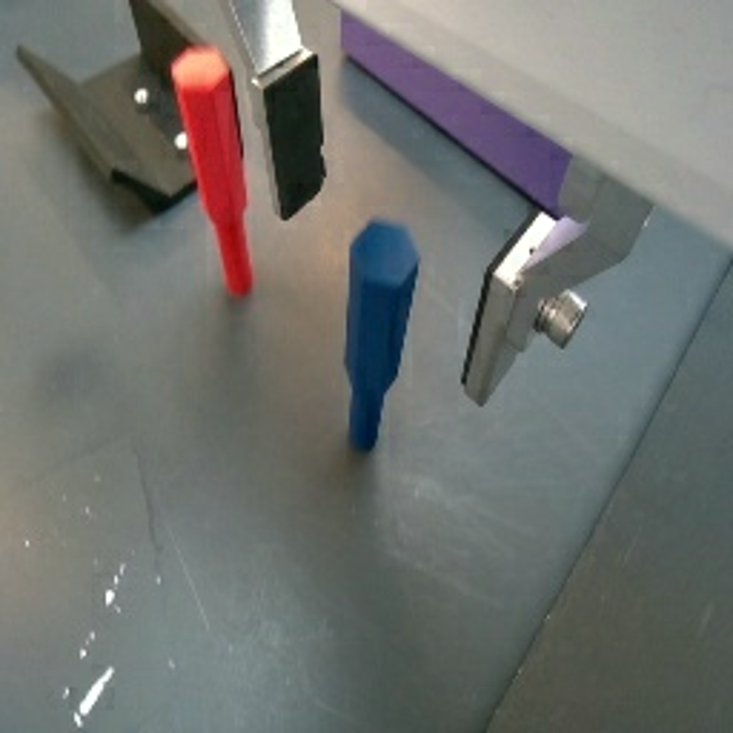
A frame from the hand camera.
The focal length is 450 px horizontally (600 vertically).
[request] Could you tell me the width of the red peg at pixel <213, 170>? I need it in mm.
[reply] 22 mm.
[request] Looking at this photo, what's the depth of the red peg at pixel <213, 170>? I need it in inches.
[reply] 7.8 in.
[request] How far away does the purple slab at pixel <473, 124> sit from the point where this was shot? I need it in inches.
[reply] 12.2 in.
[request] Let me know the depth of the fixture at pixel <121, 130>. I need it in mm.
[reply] 306 mm.
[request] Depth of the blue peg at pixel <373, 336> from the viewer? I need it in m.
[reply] 0.158 m.
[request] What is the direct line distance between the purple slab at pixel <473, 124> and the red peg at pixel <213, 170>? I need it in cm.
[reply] 19.2 cm.
